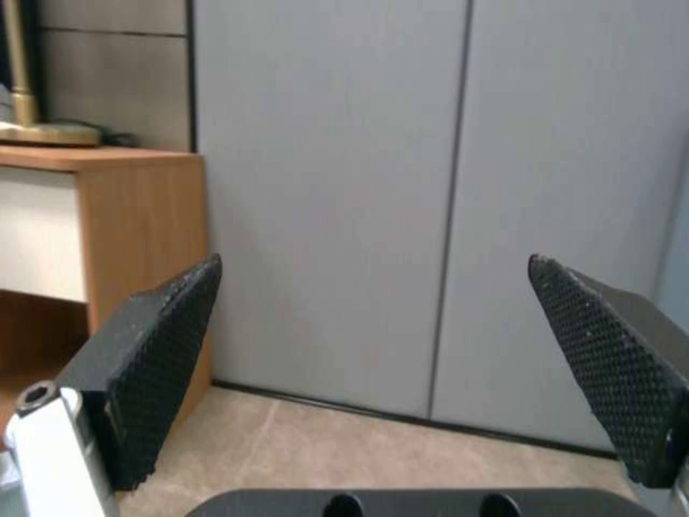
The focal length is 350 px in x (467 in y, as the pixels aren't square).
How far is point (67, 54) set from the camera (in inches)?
30.70

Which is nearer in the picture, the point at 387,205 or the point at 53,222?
the point at 53,222

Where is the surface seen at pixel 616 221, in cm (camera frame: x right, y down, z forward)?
(50.9, -5.3, 64.4)

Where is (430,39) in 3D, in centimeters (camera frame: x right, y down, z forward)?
(15.7, -30.5, 63.8)

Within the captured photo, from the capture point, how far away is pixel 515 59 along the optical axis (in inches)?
24.37

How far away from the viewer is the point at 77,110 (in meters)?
0.801

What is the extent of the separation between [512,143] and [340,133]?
0.329 m

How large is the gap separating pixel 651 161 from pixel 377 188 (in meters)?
0.493

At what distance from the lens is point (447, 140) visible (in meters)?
0.671

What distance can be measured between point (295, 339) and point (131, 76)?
575mm

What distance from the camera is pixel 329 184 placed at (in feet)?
2.401

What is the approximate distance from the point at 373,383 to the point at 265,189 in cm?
41.4

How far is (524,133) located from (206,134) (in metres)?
0.648

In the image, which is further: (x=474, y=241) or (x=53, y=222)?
(x=474, y=241)

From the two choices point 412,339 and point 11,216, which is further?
point 412,339

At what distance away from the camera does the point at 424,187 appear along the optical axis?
2.287 ft

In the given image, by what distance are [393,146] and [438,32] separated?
0.562 feet

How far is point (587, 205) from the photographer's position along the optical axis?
2.123 ft

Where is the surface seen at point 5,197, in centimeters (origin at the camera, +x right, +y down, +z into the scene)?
(-50.1, -6.9, 50.7)

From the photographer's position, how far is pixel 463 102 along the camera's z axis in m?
0.651

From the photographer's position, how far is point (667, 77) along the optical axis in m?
0.582
